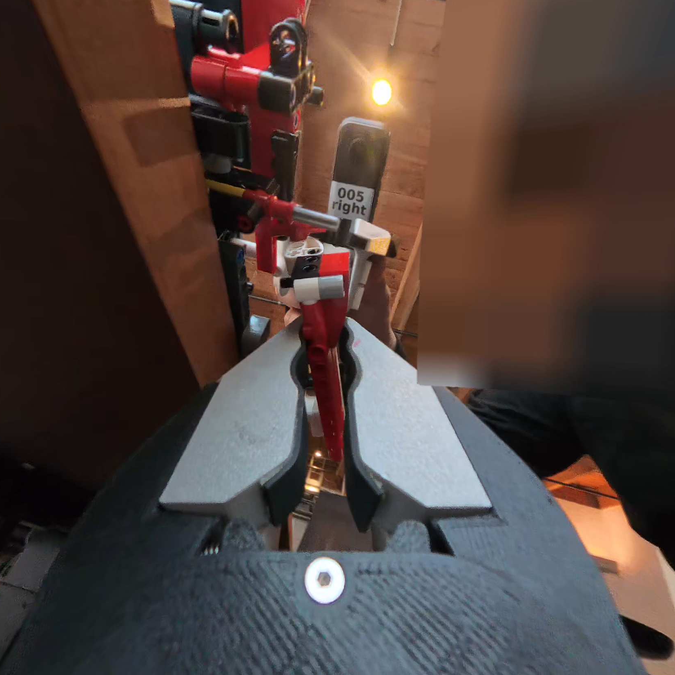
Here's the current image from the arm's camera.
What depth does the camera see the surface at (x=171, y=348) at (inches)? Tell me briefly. The surface at (x=171, y=348) appears at a camera distance of 3.8 in.
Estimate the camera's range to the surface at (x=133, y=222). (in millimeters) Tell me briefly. The surface at (x=133, y=222) lies at roughly 66 mm from the camera.
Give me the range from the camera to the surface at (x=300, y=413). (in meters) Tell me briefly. Measured from the camera, the surface at (x=300, y=413) is 0.084 m away.
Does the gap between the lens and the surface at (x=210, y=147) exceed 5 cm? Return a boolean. True
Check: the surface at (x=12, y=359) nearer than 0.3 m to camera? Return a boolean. True
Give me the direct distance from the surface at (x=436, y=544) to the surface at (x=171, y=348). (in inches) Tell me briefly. The distance separating the surface at (x=436, y=544) and the surface at (x=171, y=348) is roughly 3.4 in.
